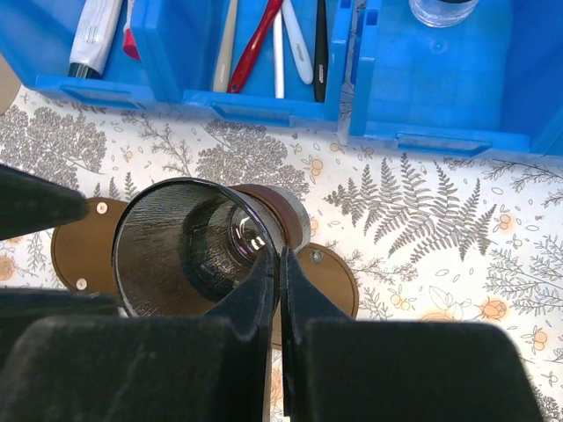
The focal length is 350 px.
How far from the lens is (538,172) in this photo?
315 mm

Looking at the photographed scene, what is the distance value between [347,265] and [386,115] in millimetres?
149

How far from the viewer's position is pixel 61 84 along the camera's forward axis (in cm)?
32.5

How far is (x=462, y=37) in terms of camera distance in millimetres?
329

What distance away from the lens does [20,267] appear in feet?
1.25

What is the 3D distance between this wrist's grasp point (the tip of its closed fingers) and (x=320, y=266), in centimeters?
16.6

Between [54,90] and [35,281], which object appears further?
[35,281]

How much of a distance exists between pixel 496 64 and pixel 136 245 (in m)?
0.35

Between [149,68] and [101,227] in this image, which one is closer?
[149,68]

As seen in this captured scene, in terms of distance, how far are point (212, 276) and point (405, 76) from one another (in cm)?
26.9

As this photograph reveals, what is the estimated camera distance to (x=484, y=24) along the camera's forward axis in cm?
32.7

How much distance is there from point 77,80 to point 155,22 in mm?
122

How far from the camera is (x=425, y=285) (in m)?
0.32

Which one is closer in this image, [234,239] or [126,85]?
[234,239]

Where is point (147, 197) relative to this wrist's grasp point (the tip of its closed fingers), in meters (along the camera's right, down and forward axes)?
(-0.058, -0.027, 0.004)

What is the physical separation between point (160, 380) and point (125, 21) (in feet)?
1.45

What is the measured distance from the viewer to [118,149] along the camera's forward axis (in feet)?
1.23

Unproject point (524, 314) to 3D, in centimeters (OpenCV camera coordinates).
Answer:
(22.0, 9.0, 30.9)

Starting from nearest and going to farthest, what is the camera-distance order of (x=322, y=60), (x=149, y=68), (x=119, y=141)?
(x=149, y=68)
(x=322, y=60)
(x=119, y=141)

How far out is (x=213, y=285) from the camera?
0.20 m

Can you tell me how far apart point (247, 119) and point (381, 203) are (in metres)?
0.15

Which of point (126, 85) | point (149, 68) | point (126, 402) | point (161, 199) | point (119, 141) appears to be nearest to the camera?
point (126, 402)

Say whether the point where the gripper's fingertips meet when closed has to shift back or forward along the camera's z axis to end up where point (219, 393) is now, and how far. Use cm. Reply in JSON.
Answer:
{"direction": "back", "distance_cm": 11.2}

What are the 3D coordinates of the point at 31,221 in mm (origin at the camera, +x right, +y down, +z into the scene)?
(-114, 3, 155)

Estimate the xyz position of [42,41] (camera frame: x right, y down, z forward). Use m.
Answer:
(-0.232, -0.168, 0.332)

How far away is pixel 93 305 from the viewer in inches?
4.70

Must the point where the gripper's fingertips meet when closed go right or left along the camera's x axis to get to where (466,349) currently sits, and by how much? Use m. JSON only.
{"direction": "right", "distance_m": 0.019}
